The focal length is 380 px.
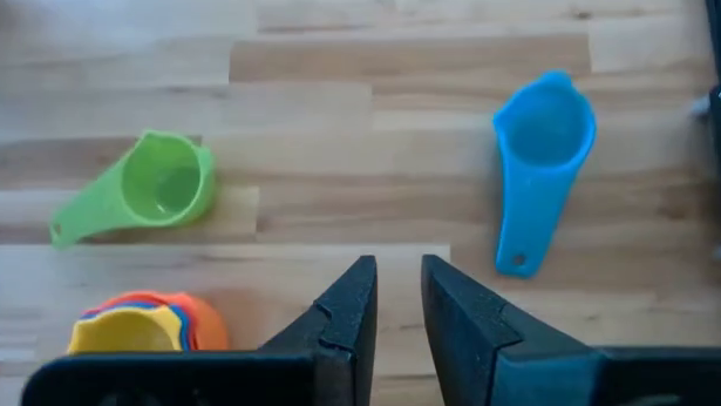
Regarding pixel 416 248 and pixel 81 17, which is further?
pixel 81 17

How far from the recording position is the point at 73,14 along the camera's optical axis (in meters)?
0.342

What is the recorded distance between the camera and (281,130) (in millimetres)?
303

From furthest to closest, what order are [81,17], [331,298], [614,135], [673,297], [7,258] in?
[81,17], [7,258], [614,135], [673,297], [331,298]

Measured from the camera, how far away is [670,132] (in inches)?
10.83

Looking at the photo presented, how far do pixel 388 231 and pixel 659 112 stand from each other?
0.725 ft

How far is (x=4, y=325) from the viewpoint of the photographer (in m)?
0.294

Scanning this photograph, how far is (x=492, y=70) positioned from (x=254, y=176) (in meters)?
0.203

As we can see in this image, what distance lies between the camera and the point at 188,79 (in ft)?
1.047

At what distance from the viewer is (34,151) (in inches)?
12.59

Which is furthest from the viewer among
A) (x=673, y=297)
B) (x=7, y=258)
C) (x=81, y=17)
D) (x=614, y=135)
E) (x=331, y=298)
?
(x=81, y=17)

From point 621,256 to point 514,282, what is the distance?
3.05 inches

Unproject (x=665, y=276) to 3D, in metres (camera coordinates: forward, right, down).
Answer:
(0.257, 0.211, 0.051)

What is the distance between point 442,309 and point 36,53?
1.393 ft

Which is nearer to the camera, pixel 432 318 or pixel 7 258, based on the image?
pixel 432 318

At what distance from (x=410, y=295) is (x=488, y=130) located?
0.136 meters

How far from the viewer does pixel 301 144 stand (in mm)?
299

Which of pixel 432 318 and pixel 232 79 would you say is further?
pixel 232 79

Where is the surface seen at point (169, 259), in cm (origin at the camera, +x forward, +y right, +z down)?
(29.2, -14.6, 4.3)

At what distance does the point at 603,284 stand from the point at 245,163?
0.906 feet

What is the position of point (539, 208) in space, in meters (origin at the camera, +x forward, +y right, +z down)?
(0.251, 0.119, 0.003)

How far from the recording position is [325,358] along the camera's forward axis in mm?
38

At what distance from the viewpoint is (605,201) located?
0.887 ft
